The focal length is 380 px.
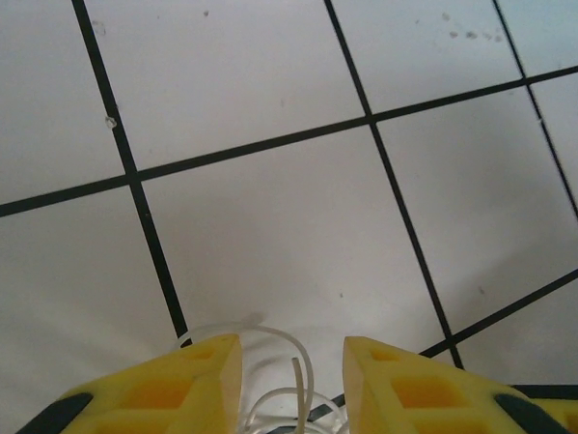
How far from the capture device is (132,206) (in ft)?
0.424

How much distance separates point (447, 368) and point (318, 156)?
0.099m

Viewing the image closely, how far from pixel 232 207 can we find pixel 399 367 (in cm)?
8.5

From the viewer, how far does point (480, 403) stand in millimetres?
62

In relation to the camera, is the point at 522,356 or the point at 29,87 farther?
the point at 522,356

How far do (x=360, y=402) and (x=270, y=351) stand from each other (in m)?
0.064

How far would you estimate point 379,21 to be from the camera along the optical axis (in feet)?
0.573

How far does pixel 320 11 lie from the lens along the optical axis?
0.543 feet

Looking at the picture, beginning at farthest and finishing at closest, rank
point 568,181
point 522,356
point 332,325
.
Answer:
1. point 568,181
2. point 522,356
3. point 332,325

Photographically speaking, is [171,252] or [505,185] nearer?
[171,252]

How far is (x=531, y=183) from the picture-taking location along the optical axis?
7.44 inches

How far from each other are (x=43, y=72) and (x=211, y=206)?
72 mm

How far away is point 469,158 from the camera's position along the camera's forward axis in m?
0.179

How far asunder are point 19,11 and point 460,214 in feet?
0.616

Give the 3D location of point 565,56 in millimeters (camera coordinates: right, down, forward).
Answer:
(155, -90, 212)

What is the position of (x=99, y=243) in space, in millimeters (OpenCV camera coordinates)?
(-62, 9, 124)

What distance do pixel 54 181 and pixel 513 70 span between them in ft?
0.713

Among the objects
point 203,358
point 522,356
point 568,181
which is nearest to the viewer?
point 203,358

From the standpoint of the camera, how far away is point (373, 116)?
0.543ft

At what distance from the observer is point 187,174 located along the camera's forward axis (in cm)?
13.7

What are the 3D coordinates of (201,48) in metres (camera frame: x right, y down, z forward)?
(-0.034, -0.065, 0.146)

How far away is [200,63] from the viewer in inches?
5.69

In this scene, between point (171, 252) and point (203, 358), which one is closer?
point (203, 358)
